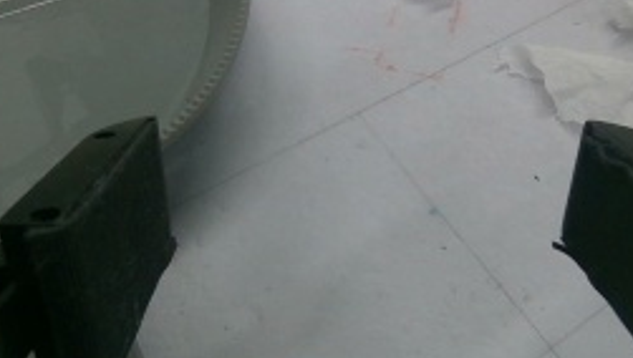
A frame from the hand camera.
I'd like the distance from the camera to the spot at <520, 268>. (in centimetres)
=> 15.2cm
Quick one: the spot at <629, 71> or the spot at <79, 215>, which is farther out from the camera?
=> the spot at <629, 71>
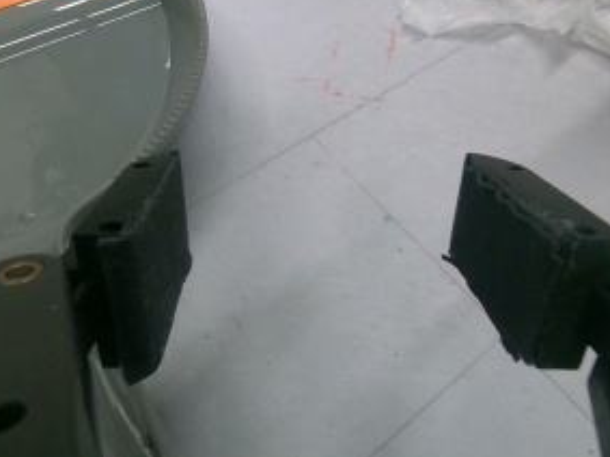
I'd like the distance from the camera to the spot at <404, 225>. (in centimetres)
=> 15.3cm
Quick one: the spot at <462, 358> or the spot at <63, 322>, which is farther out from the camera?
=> the spot at <462, 358>
